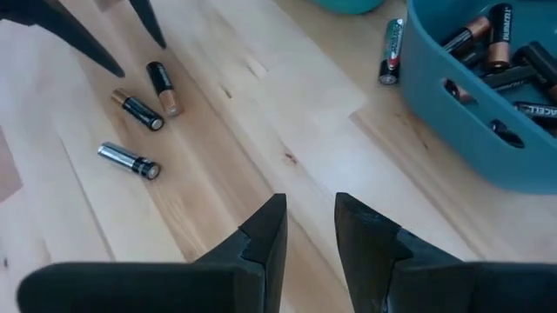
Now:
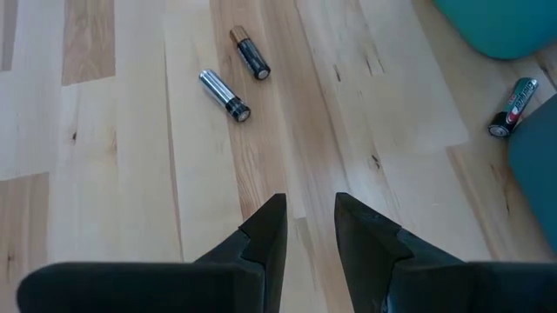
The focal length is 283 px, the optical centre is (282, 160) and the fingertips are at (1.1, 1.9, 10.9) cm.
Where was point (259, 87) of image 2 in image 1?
[159, 136]
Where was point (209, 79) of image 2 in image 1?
[108, 151]
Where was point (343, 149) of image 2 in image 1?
[256, 160]
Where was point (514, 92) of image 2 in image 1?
[387, 38]
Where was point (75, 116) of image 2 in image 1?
out of view
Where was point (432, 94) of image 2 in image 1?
[318, 71]
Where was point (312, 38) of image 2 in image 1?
[192, 70]
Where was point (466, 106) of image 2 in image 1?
[352, 69]
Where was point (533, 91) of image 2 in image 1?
[402, 30]
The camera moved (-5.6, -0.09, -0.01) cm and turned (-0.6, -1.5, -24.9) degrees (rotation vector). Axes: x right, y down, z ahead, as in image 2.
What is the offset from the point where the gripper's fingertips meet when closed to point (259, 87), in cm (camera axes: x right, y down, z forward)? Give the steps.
Same point in image 1: (159, 136)
Lens distortion: small
Corrected for the turn = (159, 136) rotated by (0.6, 1.5, 24.9) degrees = (189, 86)
Shift in x = 189 − 259 = -70 px
Pixels from centre = 189 − 282 = -93 px
Depth = (focal length × move right − pixels from centre × move ahead) / shift = (283 × (-5.6) − (-93) × (-0.01)) / (-70) = (-1584.8 − 0.93) / (-70) = -1585.73 / (-70) = 22.7 cm
Right of the camera = (x − centre x) × depth / focal length = (259 − 282) × 22.7 / 283 = -1.8 cm
Down from the camera = (y − centre y) × depth / focal length = (87 − 160) × 22.7 / 283 = -5.9 cm
Offset = (right, down, depth) − fingertips = (-1.8, -5.9, 22.7) − (1.1, 1.9, 10.9) = (-2.9, -7.8, 11.8) cm
Between the fingers? no
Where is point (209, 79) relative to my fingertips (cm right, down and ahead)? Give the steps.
Same point in image 1: (108, 151)
Lens distortion: small
Corrected for the turn = (108, 151) rotated by (0.6, 1.5, 24.9) degrees = (138, 78)
Shift in x = 138 − 209 = -71 px
Pixels from centre = 138 − 282 = -144 px
Depth = (focal length × move right − pixels from centre × move ahead) / shift = (283 × (-5.6) − (-144) × (-0.01)) / (-71) = (-1584.8 − 1.44) / (-71) = -1586.24 / (-71) = 22.3 cm
Right of the camera = (x − centre x) × depth / focal length = (209 − 282) × 22.3 / 283 = -5.8 cm
Down from the camera = (y − centre y) × depth / focal length = (79 − 160) × 22.3 / 283 = -6.4 cm
Offset = (right, down, depth) − fingertips = (-5.8, -6.4, 22.3) − (1.1, 1.9, 10.9) = (-6.9, -8.3, 11.4) cm
Between the fingers? no
